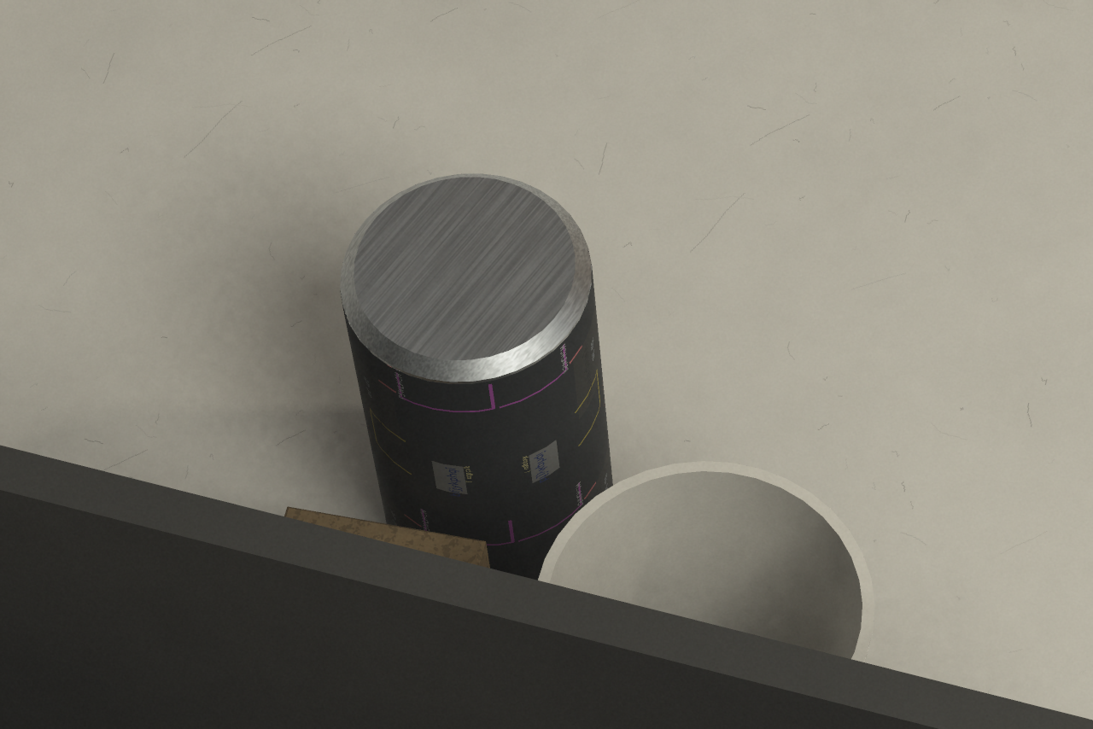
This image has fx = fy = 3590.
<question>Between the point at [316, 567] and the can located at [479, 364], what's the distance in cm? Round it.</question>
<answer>roughly 15 centimetres</answer>
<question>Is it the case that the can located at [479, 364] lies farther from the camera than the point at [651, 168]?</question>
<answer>no</answer>
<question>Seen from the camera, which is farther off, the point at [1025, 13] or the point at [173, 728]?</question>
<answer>the point at [1025, 13]</answer>
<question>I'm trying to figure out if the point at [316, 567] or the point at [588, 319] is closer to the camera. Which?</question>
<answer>the point at [316, 567]</answer>
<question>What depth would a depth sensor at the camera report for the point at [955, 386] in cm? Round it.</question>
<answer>roughly 105 centimetres</answer>
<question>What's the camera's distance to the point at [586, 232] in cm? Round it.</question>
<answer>roughly 109 centimetres</answer>
